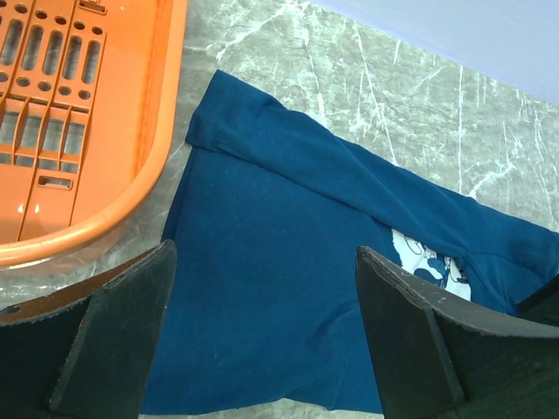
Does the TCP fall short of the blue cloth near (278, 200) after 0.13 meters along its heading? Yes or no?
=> Yes
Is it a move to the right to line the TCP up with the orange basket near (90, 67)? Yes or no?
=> No
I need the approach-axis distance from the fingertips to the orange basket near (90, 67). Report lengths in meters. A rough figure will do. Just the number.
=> 0.24
